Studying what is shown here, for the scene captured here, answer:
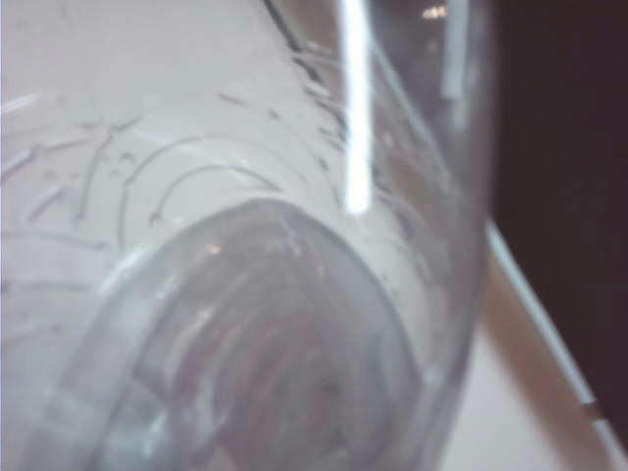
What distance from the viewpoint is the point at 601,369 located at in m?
0.592

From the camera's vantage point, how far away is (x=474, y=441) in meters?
0.439

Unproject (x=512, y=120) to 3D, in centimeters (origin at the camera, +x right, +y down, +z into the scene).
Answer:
(21.3, -12.6, 49.5)

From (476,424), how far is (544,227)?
24.4 centimetres

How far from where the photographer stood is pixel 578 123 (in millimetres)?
458

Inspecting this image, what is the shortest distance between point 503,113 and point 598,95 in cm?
9.1

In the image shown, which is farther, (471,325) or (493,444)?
(471,325)

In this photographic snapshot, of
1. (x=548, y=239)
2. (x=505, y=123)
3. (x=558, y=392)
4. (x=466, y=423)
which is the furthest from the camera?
(x=558, y=392)

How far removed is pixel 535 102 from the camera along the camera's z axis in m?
0.472

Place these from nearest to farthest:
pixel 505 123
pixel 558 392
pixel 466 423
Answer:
pixel 466 423 → pixel 505 123 → pixel 558 392

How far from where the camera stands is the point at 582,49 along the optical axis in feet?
1.391

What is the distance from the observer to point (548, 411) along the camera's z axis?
1.847 feet

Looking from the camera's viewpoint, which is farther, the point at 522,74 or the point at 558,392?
the point at 558,392

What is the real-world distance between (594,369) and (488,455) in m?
0.252

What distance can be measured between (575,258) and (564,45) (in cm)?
24.5

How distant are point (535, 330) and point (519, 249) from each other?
124 mm

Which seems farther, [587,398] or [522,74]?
[587,398]

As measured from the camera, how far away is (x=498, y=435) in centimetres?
47.1

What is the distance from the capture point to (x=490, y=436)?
461 millimetres

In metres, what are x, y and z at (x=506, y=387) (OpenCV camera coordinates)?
(0.214, 0.175, 0.514)

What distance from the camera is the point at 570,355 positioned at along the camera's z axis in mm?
608

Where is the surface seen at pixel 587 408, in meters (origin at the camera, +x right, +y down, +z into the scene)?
(0.383, 0.250, 0.640)

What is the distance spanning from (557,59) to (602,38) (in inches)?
1.61
